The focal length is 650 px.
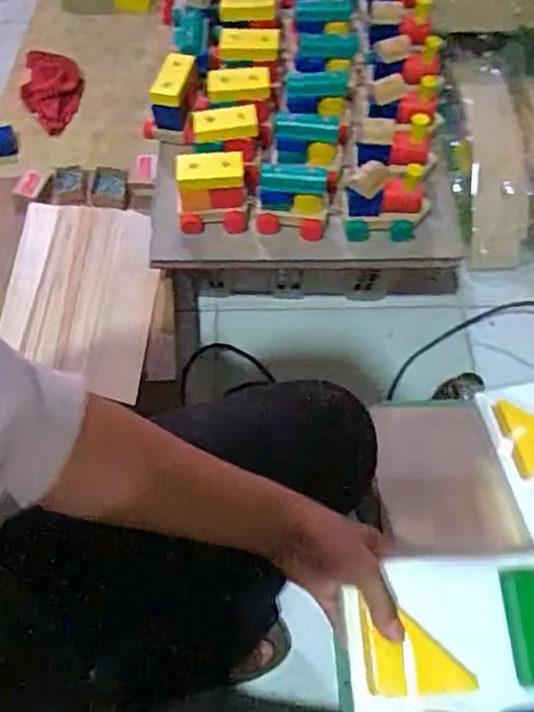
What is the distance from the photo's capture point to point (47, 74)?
1.30m

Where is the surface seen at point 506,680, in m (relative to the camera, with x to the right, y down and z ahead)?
(0.178, 0.245, 0.513)

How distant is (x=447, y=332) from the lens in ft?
3.56

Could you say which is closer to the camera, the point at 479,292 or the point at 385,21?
the point at 385,21

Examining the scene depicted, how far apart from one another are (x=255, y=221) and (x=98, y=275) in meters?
0.23

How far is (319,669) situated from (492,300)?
0.64 meters

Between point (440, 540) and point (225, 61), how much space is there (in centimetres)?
76.6

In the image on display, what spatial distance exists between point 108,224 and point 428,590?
0.67 metres

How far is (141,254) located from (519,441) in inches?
21.75

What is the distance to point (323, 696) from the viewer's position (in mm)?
808

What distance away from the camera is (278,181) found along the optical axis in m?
0.83

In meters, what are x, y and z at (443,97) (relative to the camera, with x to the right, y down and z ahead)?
(0.301, -0.451, 1.158)

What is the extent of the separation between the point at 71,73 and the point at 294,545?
1.17 metres

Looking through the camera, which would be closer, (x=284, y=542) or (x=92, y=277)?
(x=284, y=542)

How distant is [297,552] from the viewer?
0.47m

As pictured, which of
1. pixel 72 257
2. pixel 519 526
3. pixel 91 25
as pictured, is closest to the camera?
pixel 519 526

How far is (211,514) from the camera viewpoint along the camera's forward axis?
45.6 cm

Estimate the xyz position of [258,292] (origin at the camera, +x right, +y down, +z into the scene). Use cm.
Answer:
(-1.9, -10.8, 110.4)

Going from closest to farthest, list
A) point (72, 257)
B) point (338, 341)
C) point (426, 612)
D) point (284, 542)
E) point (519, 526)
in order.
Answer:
point (284, 542)
point (426, 612)
point (519, 526)
point (72, 257)
point (338, 341)

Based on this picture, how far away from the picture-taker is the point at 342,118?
910 mm

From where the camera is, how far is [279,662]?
2.698 feet

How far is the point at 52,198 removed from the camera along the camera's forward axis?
1.01 meters

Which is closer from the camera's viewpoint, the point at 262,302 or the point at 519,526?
the point at 519,526
